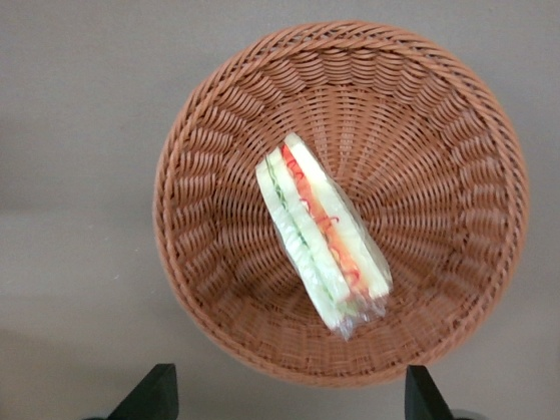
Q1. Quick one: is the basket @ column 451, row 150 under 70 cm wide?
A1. yes

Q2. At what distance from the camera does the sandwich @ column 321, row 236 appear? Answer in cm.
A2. ~26.6 cm

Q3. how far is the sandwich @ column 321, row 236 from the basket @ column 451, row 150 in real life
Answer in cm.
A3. ~14.5 cm

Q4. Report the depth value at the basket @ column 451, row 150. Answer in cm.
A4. ~32.7 cm

